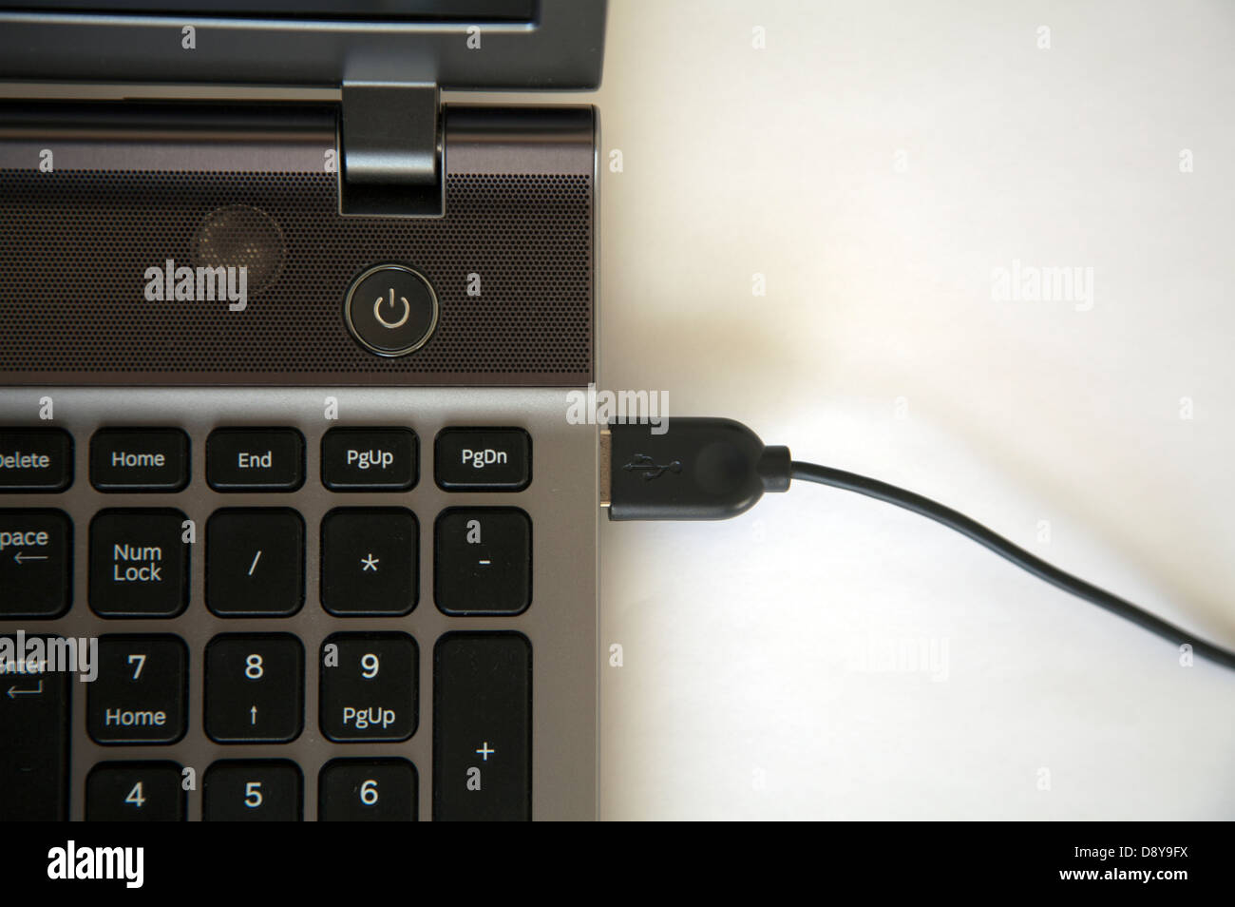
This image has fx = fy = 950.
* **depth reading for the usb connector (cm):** 16
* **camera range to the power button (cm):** 14
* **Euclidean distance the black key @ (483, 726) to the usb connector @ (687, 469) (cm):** 5
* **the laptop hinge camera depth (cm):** 15
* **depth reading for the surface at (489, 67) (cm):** 15
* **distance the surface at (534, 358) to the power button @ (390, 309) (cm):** 2
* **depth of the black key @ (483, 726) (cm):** 14
